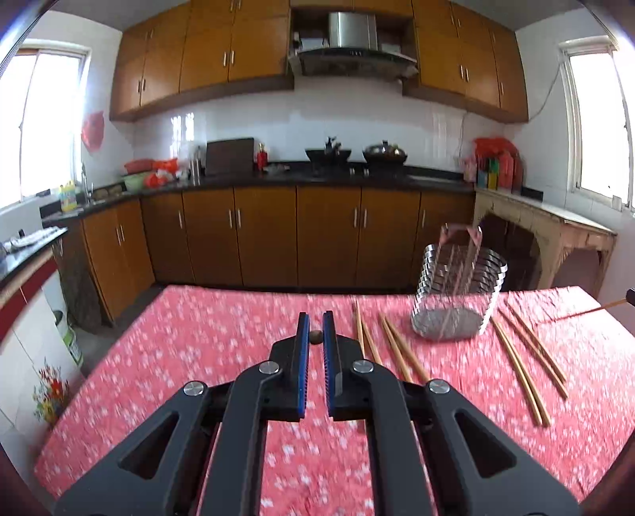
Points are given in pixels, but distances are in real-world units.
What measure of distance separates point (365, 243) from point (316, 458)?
4.491ft

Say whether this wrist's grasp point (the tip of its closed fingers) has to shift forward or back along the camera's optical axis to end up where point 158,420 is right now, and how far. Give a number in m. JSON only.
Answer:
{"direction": "back", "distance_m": 0.090}

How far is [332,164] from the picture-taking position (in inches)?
59.55

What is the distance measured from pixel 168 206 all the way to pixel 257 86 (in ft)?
3.51

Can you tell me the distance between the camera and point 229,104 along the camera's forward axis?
164.4 cm

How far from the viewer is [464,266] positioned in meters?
0.34

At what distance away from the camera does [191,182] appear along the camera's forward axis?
59.29 inches

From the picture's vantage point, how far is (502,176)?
1468 millimetres

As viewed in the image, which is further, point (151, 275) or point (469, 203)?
point (151, 275)

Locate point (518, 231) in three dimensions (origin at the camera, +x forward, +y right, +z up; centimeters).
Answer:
(132.9, 146.5, 19.0)

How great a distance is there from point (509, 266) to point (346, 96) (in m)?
1.66

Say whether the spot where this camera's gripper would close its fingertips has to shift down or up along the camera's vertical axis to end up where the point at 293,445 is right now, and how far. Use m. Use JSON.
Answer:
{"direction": "down", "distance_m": 0.155}

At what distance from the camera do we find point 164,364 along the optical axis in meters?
0.27

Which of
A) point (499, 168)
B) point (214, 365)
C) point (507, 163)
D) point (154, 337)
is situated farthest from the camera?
point (499, 168)

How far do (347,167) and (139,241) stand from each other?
5.117 feet

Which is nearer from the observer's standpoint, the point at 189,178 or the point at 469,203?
the point at 469,203

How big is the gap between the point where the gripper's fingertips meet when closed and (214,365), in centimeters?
23.9

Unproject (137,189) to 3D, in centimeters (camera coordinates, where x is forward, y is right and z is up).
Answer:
(152.7, -144.4, 55.2)

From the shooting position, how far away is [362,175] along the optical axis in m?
1.44

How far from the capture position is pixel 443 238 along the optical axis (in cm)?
34.4

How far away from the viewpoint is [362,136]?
1738 millimetres

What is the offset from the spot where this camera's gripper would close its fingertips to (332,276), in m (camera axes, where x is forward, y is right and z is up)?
(1.451, 0.101, -0.086)

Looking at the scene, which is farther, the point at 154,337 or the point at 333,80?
the point at 333,80

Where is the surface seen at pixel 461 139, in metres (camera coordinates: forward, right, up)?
(1.691, 1.271, 1.036)

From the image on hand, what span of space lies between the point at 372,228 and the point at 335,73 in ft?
4.08

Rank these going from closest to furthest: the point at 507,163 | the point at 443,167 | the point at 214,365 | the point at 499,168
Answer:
the point at 214,365 → the point at 507,163 → the point at 499,168 → the point at 443,167

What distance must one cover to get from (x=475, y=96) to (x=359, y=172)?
1.13 metres
